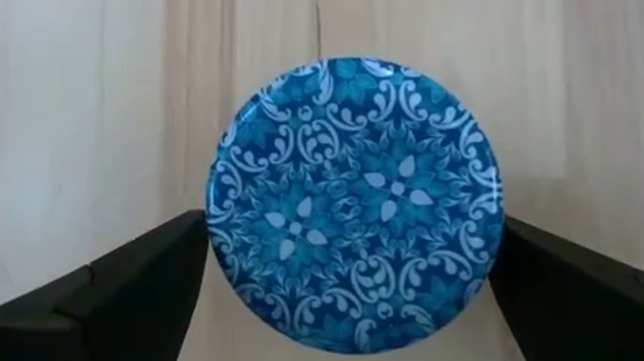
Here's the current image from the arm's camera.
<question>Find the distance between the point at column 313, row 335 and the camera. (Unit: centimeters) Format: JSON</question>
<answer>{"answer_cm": 8.9}</answer>
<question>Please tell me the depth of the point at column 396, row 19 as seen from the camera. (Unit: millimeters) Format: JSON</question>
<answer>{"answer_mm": 118}</answer>
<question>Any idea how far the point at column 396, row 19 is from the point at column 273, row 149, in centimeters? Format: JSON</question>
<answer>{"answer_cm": 5.6}</answer>
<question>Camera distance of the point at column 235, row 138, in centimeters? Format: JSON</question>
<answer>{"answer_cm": 9.0}</answer>
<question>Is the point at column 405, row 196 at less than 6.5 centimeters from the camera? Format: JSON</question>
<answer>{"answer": false}</answer>
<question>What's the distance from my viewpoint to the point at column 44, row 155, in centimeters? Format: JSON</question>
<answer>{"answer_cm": 13.5}</answer>
